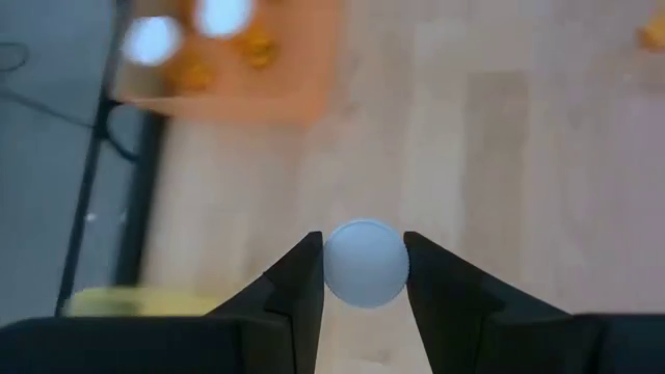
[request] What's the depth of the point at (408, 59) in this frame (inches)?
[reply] Looks like 11.7 in.
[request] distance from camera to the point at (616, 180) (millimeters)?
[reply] Depth: 244 mm.
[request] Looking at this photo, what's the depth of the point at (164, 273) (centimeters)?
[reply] Depth: 32.5 cm.
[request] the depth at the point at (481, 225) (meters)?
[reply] The point at (481, 225) sits about 0.263 m away.
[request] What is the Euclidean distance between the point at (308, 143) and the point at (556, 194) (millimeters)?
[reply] Looks like 206 mm.
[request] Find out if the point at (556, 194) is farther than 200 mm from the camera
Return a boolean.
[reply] true
